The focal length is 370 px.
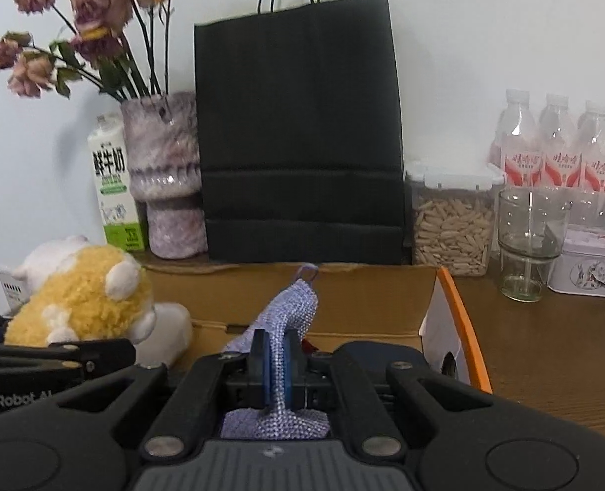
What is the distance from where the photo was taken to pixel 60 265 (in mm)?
177

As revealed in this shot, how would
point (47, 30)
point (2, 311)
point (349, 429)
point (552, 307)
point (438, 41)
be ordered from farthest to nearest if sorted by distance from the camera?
point (2, 311), point (47, 30), point (438, 41), point (552, 307), point (349, 429)

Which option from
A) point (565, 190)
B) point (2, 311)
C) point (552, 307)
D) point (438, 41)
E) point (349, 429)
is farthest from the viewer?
point (2, 311)

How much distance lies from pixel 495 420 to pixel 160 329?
261 mm

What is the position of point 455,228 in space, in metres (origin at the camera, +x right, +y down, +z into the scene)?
(0.177, -0.020, 0.402)

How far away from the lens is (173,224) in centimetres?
51.6

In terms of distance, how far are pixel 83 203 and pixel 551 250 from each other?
85.1 cm

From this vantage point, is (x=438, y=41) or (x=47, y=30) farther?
(x=47, y=30)

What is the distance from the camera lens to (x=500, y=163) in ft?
1.349

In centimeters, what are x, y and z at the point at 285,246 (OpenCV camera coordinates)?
(-2.1, 0.1, 46.5)

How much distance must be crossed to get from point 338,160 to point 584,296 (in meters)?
0.343

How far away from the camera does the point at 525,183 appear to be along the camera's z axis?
392 mm

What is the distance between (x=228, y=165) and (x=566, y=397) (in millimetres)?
442

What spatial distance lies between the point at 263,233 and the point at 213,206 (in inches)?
3.05

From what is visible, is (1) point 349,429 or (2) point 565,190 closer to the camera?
(1) point 349,429

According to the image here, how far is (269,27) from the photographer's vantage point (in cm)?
38.2

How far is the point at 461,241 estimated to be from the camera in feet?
1.327

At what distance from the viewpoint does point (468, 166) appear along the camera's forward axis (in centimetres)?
43.0

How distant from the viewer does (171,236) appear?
522mm

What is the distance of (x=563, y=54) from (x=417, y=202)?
0.322 metres

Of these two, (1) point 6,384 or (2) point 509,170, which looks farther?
(2) point 509,170

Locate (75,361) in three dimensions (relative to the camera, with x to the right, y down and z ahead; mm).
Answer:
(-90, 46, 122)

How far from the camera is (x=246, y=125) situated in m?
0.431
